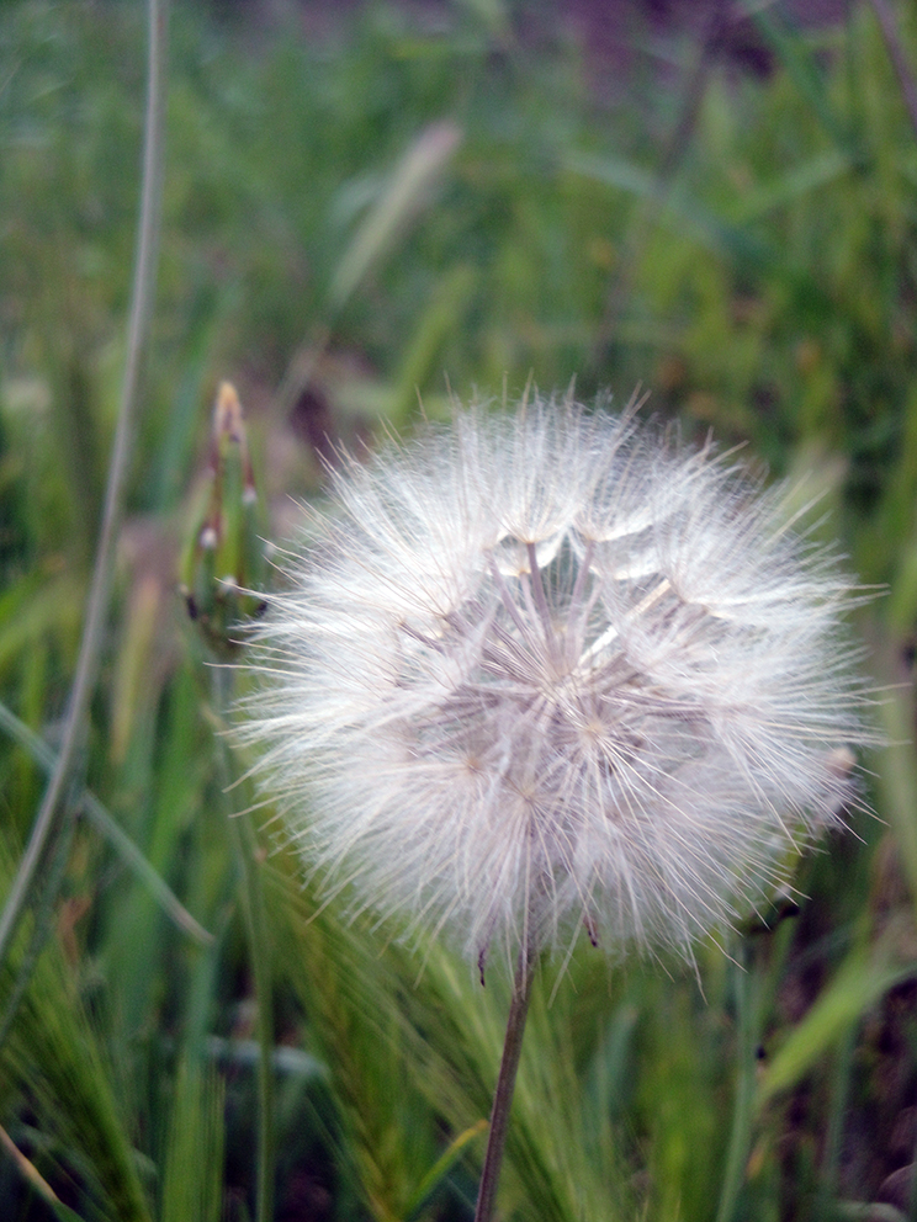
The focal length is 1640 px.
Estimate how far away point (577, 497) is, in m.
0.17
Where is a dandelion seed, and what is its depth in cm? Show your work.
Position in the image: (557, 686)
Edges: (256, 667), (858, 706)
Apparent size = sqrt((858 - 256)**2 + (706 - 667)**2) = 603 px
Actual size ~ 5.8 cm
Depth = focal length * actual size / apparent size = 1640 * 5.8 / 603 = 15.8 cm
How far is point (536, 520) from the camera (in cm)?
17.4
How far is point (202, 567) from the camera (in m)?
0.18
